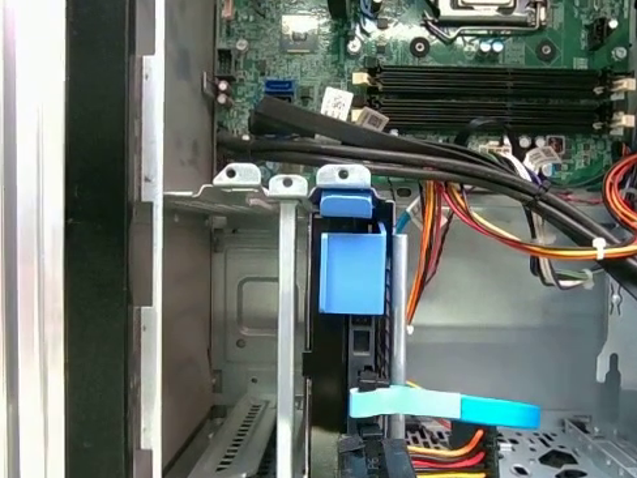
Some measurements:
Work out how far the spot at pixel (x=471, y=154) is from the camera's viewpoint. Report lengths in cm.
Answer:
24.8
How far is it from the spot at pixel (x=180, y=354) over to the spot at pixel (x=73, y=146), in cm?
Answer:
13.1
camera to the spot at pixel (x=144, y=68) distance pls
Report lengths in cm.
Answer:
16.0
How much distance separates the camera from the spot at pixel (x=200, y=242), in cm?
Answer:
29.6
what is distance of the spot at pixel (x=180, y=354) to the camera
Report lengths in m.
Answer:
0.255
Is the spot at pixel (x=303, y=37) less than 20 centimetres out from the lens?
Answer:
No
